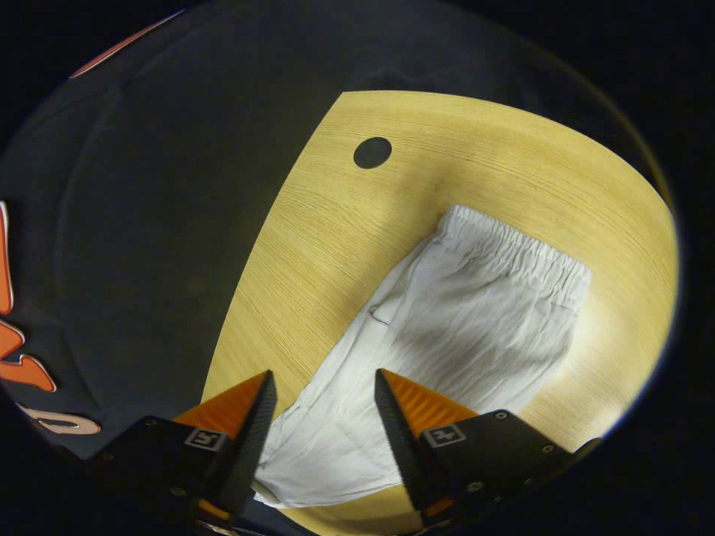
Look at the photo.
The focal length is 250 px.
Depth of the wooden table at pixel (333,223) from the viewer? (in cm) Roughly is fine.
31 cm
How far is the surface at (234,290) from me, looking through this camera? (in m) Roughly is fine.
0.41 m
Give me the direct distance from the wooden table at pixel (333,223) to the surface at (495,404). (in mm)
302 mm
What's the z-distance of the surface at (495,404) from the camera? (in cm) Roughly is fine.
16 cm
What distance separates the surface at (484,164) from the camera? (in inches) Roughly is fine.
8 in
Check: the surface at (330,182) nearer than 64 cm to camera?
yes
